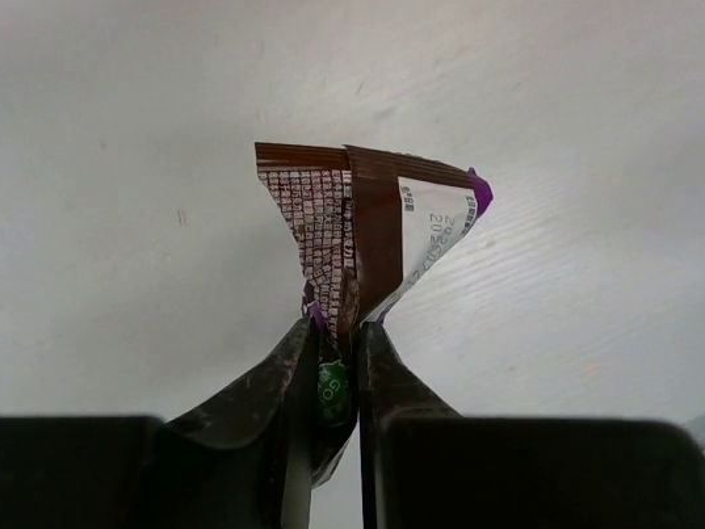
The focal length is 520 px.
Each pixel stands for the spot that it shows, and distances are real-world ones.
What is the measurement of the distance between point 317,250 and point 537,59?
0.179 meters

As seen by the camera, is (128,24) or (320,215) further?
(128,24)

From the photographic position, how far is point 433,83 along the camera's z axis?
0.796ft

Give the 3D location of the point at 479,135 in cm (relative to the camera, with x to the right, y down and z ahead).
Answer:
(6.1, -6.2, 24.7)

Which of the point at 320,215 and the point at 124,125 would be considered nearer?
the point at 320,215

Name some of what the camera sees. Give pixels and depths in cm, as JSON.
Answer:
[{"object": "small brown candy bar", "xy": [370, 218], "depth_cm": 12.7}]

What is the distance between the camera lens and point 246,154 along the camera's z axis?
0.791ft

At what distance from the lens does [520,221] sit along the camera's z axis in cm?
25.5

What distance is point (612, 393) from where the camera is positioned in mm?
271

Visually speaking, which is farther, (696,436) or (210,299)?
(696,436)

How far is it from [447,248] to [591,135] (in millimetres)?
160

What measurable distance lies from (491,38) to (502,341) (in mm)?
148

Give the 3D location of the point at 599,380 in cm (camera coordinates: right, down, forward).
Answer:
(13.1, 6.1, 26.9)

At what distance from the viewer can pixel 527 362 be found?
0.870 feet

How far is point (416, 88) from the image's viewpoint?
0.242 meters

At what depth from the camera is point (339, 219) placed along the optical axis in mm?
127

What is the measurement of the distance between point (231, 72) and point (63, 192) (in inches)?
3.73

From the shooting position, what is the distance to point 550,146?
25.0 cm
